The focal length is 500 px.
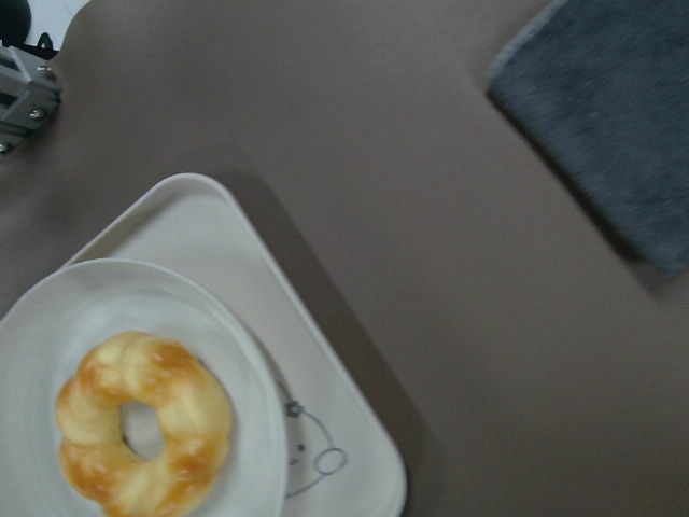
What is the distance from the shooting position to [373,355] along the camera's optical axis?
0.850 ft

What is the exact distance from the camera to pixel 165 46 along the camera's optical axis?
0.954 feet

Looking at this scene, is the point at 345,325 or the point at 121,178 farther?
the point at 121,178

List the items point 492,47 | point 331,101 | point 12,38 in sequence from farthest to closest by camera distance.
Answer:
1. point 12,38
2. point 331,101
3. point 492,47

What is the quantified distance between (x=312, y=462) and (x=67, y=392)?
0.142 metres

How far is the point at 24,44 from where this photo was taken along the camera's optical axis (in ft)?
1.034

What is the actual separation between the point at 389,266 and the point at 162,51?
0.184 meters

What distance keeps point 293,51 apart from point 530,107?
0.420ft

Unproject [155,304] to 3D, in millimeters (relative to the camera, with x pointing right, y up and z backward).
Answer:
(-111, -28, -291)

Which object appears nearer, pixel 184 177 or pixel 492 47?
pixel 492 47

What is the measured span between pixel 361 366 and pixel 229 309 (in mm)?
81

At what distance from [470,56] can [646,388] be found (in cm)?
17.5

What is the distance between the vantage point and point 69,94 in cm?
30.9

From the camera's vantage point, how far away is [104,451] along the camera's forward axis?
0.271 m

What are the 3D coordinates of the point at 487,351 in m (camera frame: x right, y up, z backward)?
(0.069, -0.046, -0.244)

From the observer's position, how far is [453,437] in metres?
0.248

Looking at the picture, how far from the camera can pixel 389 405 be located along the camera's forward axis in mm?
257

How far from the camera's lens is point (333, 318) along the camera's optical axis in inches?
10.42

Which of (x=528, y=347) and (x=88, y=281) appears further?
(x=88, y=281)

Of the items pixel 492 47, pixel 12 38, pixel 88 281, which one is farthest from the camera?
pixel 12 38

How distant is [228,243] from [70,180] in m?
0.117

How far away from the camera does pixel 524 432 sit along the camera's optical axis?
9.41 inches

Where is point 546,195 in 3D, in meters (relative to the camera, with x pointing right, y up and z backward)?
(0.095, 0.029, -0.235)
